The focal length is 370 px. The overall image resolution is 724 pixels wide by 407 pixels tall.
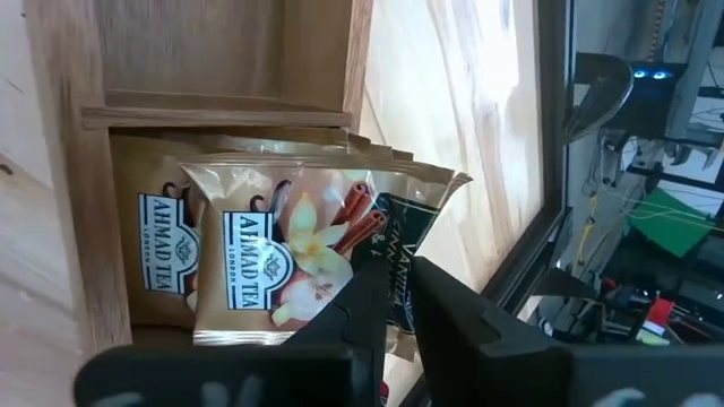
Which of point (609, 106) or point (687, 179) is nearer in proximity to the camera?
point (609, 106)

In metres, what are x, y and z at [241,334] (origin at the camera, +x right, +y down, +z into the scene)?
(-0.033, 0.035, 0.100)

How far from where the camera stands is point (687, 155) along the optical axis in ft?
10.50

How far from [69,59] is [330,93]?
6.6 cm

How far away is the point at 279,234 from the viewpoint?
9.5cm

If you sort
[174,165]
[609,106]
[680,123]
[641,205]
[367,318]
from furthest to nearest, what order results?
[641,205] > [680,123] > [609,106] > [174,165] > [367,318]

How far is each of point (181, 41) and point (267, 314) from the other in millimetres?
90

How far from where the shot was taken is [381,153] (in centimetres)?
10.5

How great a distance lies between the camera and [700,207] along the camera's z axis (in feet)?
10.62

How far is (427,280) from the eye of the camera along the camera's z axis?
0.286ft

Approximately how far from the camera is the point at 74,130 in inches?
2.81

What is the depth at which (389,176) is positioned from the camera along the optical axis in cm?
9.7

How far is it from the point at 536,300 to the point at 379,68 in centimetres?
44.2

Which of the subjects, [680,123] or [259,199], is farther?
[680,123]

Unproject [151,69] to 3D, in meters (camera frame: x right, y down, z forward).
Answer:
(-0.066, -0.042, 0.114)

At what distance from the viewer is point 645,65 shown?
264.1cm

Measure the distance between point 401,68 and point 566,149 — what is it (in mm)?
234

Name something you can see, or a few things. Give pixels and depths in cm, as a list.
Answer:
- pale vanilla-picture sachet (287, 266): 9.7 cm
